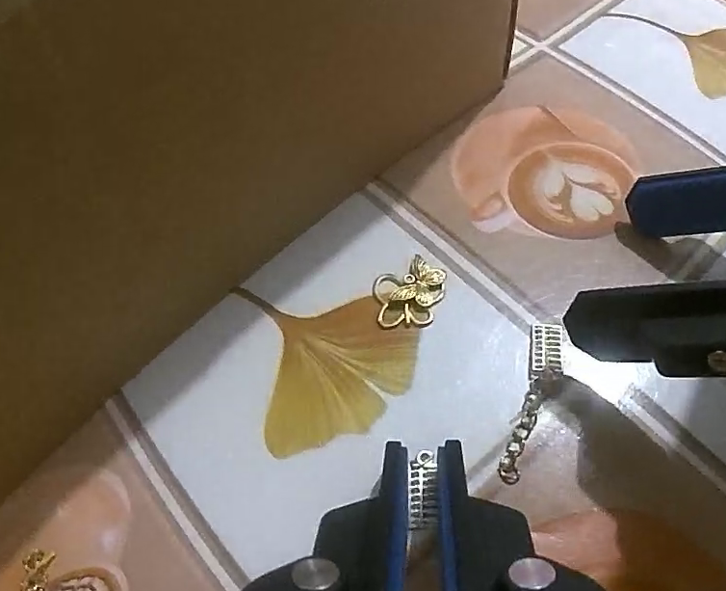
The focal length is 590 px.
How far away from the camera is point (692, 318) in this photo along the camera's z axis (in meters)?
0.101

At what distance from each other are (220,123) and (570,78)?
13.7 centimetres

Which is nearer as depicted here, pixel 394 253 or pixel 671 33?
pixel 394 253

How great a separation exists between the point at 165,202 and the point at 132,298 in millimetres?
25

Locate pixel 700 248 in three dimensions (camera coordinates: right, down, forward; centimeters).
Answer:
(9.8, -1.5, 15.1)

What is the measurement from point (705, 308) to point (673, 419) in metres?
0.039

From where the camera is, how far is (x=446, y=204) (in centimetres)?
16.8

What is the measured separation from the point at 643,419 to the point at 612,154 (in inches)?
3.57

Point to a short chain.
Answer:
(538, 385)

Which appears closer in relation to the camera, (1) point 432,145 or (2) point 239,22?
(2) point 239,22

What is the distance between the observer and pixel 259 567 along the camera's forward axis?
0.117m

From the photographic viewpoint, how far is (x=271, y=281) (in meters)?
0.158

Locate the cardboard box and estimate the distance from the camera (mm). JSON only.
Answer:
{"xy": [81, 87], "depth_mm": 88}

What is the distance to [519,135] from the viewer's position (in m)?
0.182

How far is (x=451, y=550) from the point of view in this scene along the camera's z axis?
0.281 ft

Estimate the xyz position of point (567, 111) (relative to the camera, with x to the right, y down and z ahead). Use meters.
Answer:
(0.069, -0.064, 0.187)

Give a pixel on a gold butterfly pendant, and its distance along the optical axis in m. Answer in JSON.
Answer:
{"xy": [411, 301], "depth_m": 0.151}

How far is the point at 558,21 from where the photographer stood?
21.2 centimetres

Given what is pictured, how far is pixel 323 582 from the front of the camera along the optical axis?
75 millimetres

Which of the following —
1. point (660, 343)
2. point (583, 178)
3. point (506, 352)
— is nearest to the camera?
point (660, 343)

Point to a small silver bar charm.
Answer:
[422,496]
